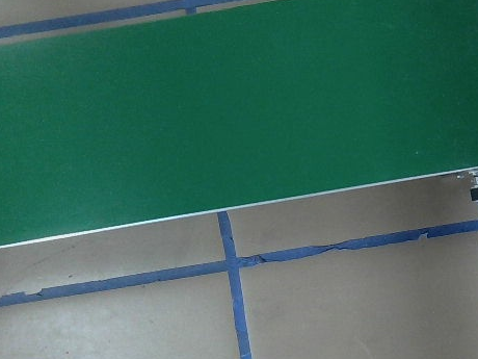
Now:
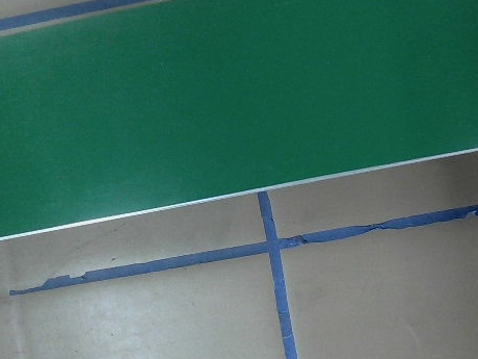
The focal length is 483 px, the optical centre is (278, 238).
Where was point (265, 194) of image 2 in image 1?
[224, 214]
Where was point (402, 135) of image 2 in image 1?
[356, 161]
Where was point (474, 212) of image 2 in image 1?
[425, 234]
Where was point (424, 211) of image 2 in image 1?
[379, 233]
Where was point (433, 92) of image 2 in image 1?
[386, 120]
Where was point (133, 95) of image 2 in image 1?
[93, 114]
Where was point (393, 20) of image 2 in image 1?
[348, 51]
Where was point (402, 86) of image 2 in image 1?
[356, 115]
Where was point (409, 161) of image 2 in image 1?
[363, 186]
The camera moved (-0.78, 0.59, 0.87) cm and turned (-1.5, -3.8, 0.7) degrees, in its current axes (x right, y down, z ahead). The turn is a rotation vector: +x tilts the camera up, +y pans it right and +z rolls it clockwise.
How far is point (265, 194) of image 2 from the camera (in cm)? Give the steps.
Same point in image 1: (224, 214)
Lens distortion: small
Without the rotation = (224, 214) rotated by (1.5, 3.8, -0.7) degrees = (256, 202)
Parallax in x = 256 − 265 = -9 px, too small to triangulate
Estimated depth ≈ 43.6 cm
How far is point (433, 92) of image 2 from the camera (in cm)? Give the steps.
Same point in image 1: (386, 120)
Lens distortion: small
Without the rotation = (386, 120) rotated by (1.5, 3.8, -0.7) degrees = (419, 103)
Parallax in x = 419 − 433 = -14 px
Pixels from centre = 419 − 278 = 141 px
Depth = (focal length × move right − pixels from centre × move ahead) / parallax = (483 × (-0.78) − 141 × 0.87) / (-14) = (-376.74 − 122.67) / (-14) = -499.41 / (-14) = 35.7 cm
